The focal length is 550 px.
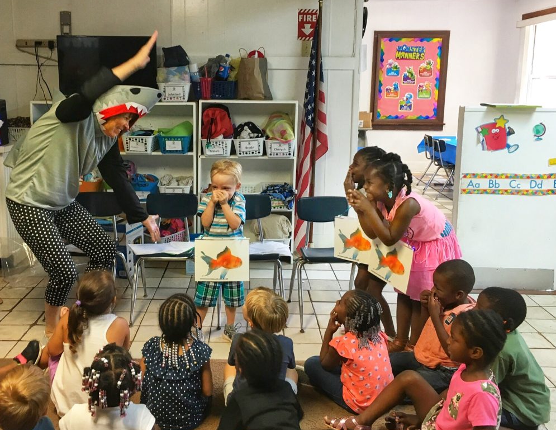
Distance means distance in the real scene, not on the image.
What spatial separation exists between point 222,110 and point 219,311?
187cm

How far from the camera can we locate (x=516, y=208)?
397 cm

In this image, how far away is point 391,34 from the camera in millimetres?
9110

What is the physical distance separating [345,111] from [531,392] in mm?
3270

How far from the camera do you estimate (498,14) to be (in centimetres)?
910

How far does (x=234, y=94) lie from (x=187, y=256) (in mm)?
1800

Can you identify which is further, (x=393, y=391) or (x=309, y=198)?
(x=309, y=198)

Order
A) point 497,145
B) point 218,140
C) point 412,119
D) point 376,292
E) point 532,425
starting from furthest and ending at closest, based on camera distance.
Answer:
point 412,119
point 218,140
point 497,145
point 376,292
point 532,425

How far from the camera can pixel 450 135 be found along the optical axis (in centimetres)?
952

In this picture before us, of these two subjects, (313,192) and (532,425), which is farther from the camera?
(313,192)

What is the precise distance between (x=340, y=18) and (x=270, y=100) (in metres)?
0.95

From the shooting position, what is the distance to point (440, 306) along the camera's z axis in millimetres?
2448

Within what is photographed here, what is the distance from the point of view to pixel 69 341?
222 centimetres

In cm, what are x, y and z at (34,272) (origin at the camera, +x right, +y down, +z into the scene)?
(-190, 45, 431)

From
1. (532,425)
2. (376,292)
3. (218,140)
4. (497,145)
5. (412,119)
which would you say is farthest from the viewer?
(412,119)

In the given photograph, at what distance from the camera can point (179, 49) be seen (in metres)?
4.52

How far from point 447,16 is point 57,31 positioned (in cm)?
662

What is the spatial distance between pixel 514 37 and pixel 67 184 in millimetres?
8231

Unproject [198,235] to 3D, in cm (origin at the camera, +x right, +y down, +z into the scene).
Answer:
(-64, 16, 446)

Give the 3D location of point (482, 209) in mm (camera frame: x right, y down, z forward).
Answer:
(1466, -40, 3965)

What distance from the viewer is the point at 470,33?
920 cm

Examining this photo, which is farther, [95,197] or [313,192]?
[313,192]

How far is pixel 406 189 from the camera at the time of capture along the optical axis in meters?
2.86
